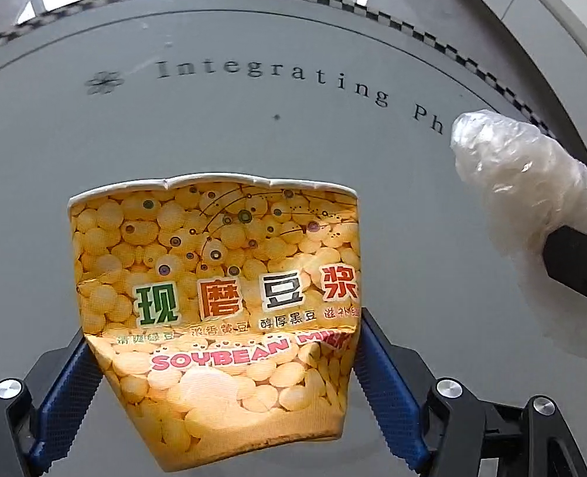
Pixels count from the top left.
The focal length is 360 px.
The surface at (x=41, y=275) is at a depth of 14.4 cm.
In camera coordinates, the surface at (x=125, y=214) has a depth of 10.1 cm.
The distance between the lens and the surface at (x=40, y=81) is 18.6 cm.
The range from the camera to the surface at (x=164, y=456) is 7.8 cm.
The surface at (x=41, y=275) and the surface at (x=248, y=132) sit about 13.9 cm from each other.
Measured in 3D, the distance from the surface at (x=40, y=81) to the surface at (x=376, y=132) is 23.4 cm.
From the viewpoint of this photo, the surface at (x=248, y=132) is 20.3 cm away.
